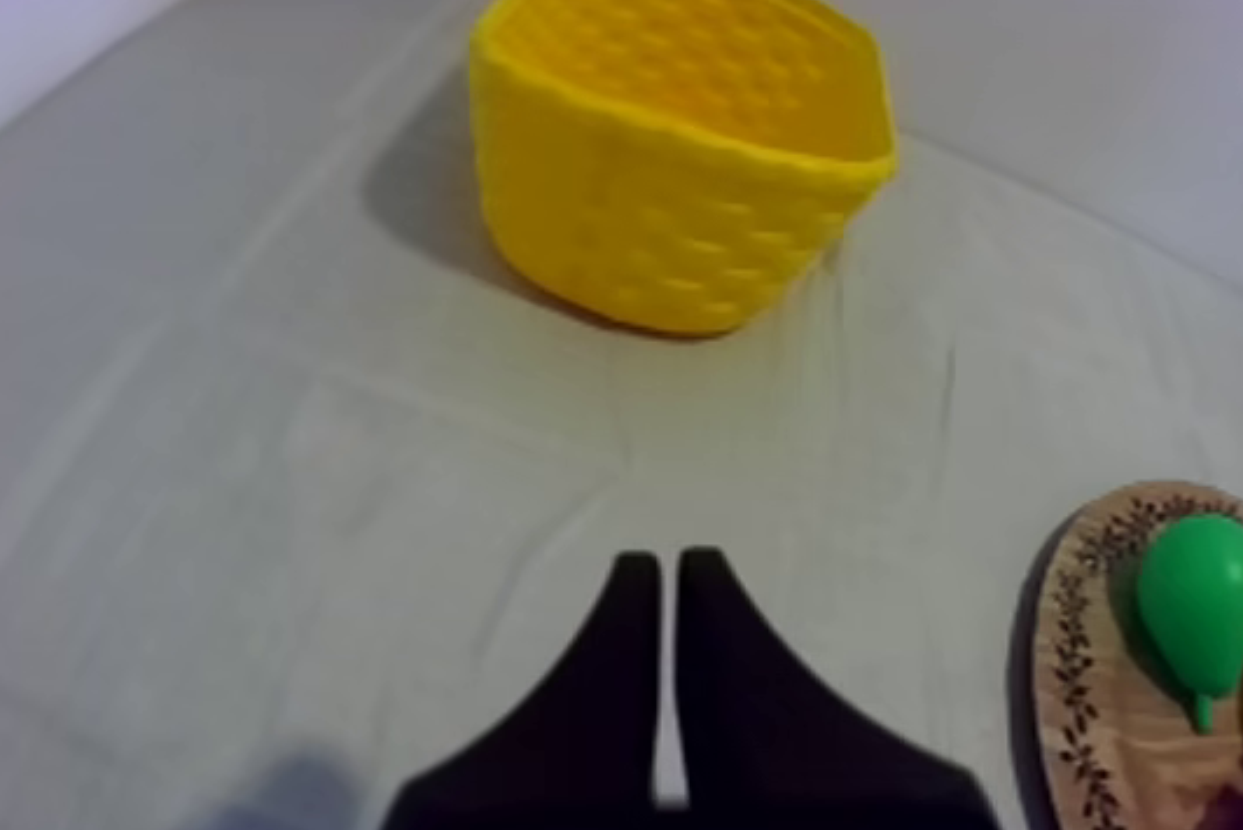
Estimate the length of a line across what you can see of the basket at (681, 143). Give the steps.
Actual size ≈ 18.9 cm
Edge pixels: (475, 157), (896, 157)
Size in pixels = 896 - 475 = 421 px
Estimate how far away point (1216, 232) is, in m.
0.67
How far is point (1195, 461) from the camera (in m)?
0.50
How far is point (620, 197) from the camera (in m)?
0.37
